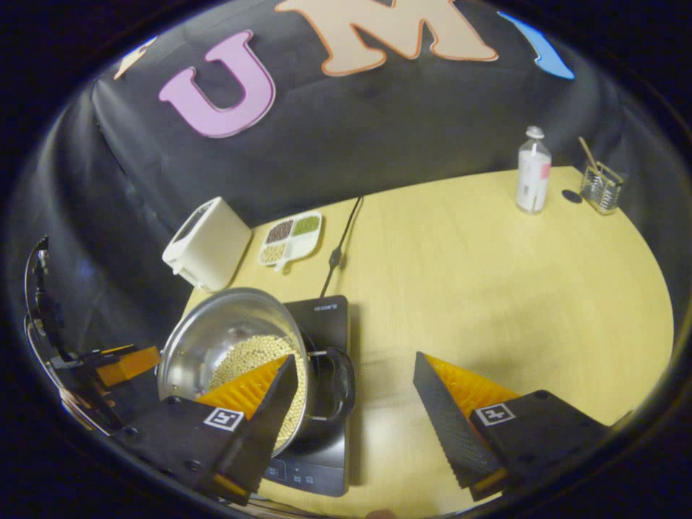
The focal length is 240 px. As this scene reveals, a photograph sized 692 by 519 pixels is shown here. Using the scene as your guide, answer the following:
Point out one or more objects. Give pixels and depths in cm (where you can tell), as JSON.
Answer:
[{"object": "pot", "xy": [230, 345], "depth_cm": 26.3}, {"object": "wire holder", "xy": [601, 187]}, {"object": "small bottle", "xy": [533, 173]}, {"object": "cooktop", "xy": [324, 317]}]

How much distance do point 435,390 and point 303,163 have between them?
0.47 meters

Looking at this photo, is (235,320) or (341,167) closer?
(235,320)

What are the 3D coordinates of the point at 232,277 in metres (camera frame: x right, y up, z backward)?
(-0.244, -0.041, -0.453)

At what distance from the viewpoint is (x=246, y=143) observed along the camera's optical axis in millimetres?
387

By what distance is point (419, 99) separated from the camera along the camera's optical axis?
296 mm

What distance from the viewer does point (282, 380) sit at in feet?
0.36

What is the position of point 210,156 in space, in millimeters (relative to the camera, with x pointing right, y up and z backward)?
(-300, 261, -400)

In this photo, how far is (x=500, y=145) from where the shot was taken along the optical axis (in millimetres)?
346

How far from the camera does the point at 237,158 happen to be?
1.363 feet

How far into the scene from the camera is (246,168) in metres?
0.44

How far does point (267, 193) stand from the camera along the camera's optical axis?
1.627 ft

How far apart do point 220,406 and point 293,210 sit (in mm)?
516

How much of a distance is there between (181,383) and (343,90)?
56.8 centimetres

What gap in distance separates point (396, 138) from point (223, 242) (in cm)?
42.0

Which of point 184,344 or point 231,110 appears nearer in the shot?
point 184,344

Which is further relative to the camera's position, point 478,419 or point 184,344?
point 184,344

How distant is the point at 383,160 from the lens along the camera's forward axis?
16.39 inches
